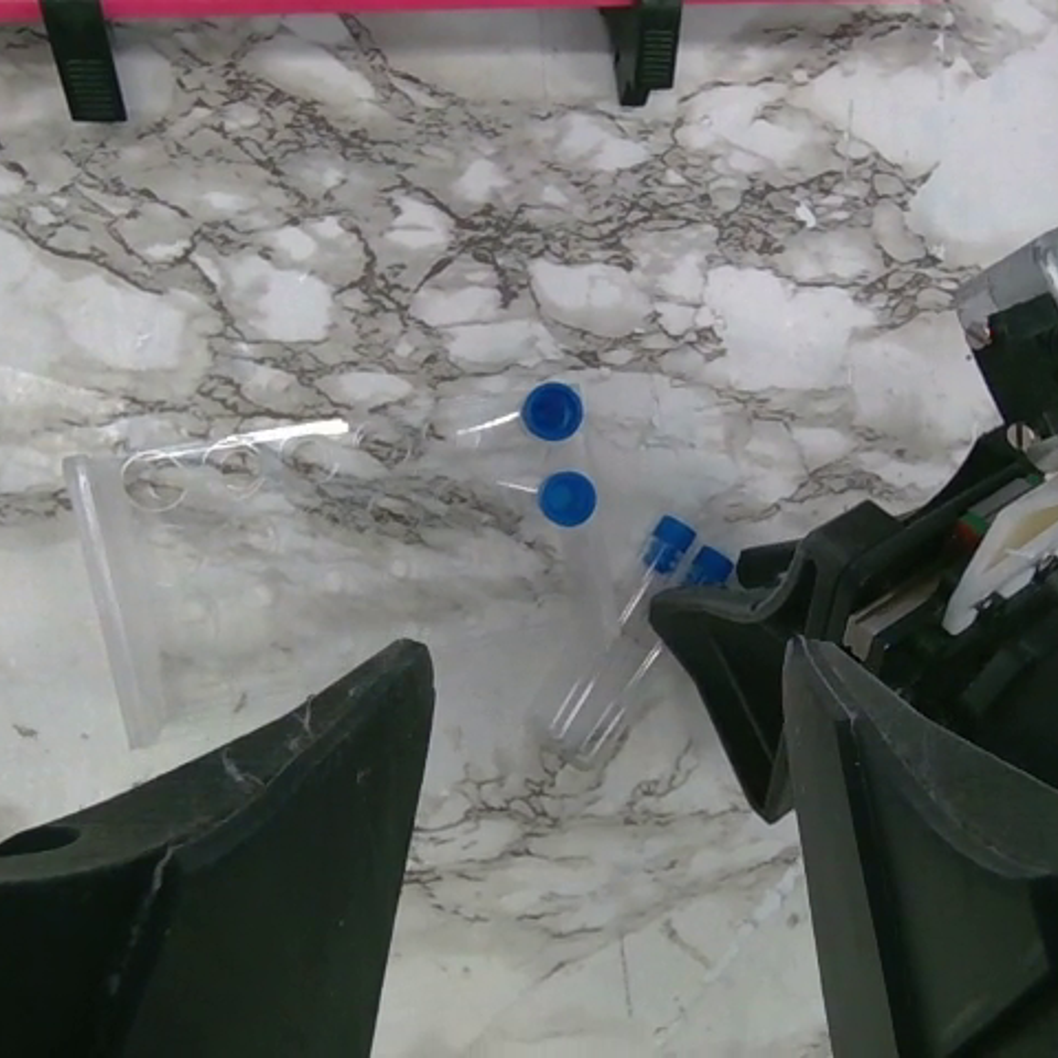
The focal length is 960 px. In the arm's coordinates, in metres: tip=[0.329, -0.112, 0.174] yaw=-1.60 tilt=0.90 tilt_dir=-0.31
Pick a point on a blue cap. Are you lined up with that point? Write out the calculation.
Blue cap: pixel (549, 408)
Going straight down, the gripper lands at: (461, 591)
Gap right in the picture ~ 0.008 m
Gap up in the picture ~ 0.047 m
Picture right, in the arm's axes = (cos(yaw), sin(yaw)) = (cos(-1.60), sin(-1.60)) = (-0.029, -1.000)
Picture up, in the arm's axes = (-sin(yaw), cos(yaw)) = (1.000, -0.029)
Move = gap right * picture right + gap up * picture up = 0.008 * (-0.029, -1.000) + 0.047 * (1.000, -0.029) = (0.047, -0.009) m
New position = tip + move = (0.329, -0.112) + (0.047, -0.009) = (0.376, -0.121) m
Length of the move = sqrt(0.047**2 + (-0.009)**2) = 0.048 m
Lined up (within 0.02 m)? 0.048 >= 0.02, so no
